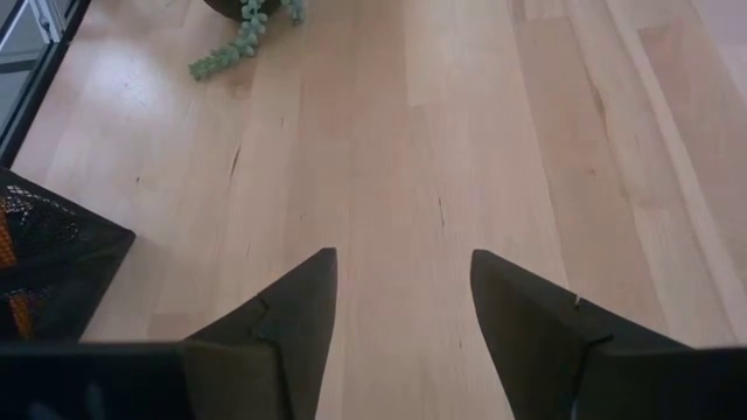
### Is the small green potted plant @ column 248, row 42 leftward or rightward of the gripper?
Left.

### how far is the small green potted plant @ column 248, row 42 in front of gripper along the direction its pointing
[mm]
293 millimetres.

